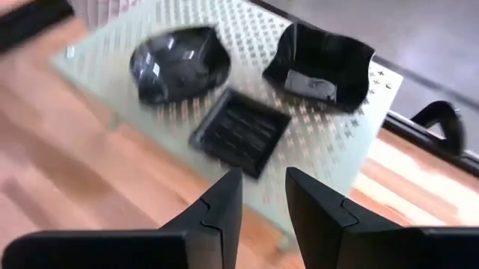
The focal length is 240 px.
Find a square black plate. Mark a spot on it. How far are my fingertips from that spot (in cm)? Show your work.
Where the fingertips would meet: at (266, 175), depth ≈ 10.9 cm
Square black plate: at (236, 134), depth ≈ 20.8 cm
Ahead = object depth − fingertip depth = 20.8 − 10.9 = 9.9 cm
Right of the fingertips ≈ -1.6 cm
Down from the fingertips ≈ -1.8 cm
Total distance = √(ahead² + right² + down²) = √(9.9² + (-1.6)² + (-1.8)²) = 10.2 cm
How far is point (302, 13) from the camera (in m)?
1.858
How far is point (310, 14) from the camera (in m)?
1.859
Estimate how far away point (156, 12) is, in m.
0.294
